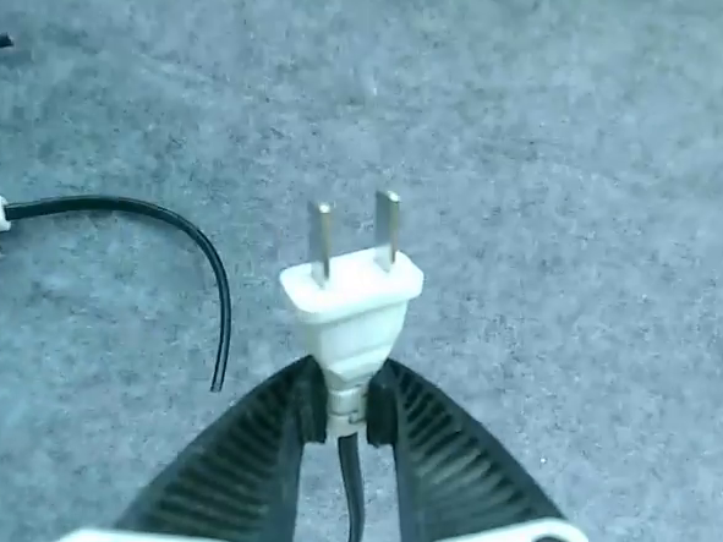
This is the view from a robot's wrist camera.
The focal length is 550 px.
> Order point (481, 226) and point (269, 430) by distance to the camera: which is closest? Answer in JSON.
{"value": "point (269, 430)"}
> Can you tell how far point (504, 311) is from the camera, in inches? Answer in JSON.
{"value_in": 8.7}
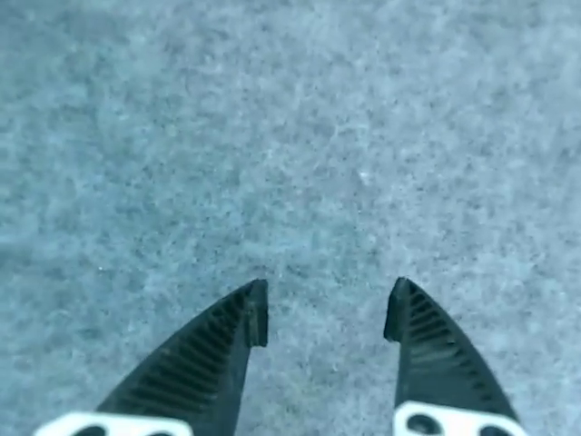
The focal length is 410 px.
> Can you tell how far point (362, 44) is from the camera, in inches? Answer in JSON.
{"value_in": 5.0}
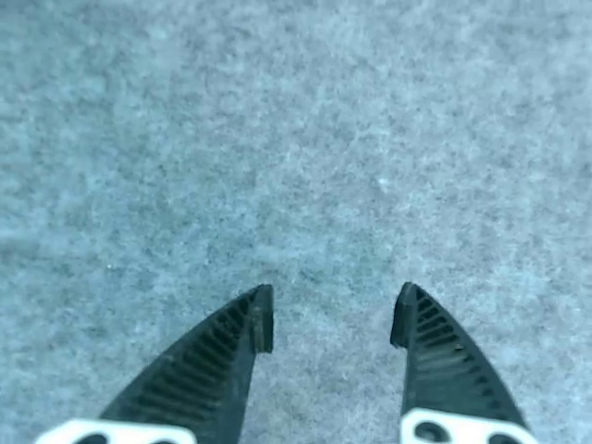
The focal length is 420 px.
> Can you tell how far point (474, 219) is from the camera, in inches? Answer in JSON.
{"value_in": 5.1}
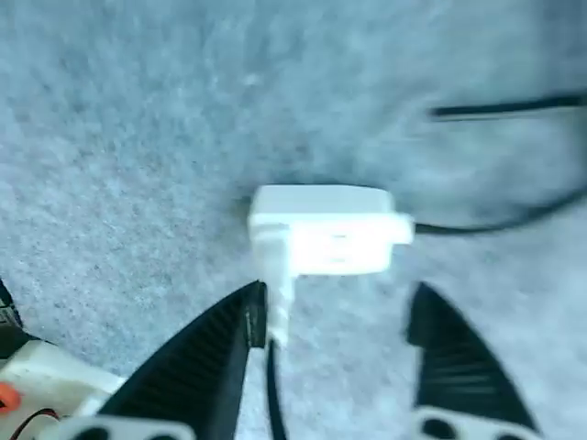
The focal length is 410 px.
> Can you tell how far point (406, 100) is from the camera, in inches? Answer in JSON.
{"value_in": 5.3}
